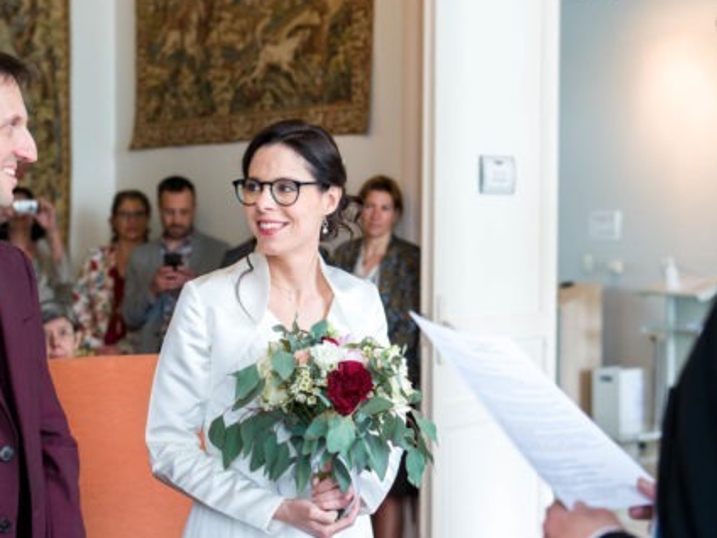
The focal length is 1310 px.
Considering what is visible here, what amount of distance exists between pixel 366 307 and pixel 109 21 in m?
5.34

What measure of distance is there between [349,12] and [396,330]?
155 cm

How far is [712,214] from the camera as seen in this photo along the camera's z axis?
956 cm

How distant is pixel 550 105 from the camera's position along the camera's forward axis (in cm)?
581

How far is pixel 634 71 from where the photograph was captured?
10.1m

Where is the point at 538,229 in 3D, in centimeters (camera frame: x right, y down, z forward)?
(79, -17, 579)

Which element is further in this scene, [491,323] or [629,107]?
[629,107]

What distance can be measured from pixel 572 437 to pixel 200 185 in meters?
5.82

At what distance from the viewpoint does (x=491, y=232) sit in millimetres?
5486

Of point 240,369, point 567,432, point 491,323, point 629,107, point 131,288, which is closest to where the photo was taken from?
point 567,432

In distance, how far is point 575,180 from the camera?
10542 mm

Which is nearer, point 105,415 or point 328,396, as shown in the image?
point 328,396

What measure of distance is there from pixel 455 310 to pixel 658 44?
5.36m

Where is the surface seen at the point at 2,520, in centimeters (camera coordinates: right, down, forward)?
(-56, 40, 203)

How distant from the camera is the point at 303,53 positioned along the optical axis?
20.4 feet

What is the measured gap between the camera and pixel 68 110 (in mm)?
7390

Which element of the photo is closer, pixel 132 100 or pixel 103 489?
pixel 103 489

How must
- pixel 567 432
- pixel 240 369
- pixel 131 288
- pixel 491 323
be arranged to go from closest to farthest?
1. pixel 567 432
2. pixel 240 369
3. pixel 491 323
4. pixel 131 288

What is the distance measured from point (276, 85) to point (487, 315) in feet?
5.57

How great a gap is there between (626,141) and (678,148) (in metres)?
0.47

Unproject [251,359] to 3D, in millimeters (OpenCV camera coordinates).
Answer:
(-207, 175, 2514)

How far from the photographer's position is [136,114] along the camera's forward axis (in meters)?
7.45

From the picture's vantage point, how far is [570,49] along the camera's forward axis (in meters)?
10.6
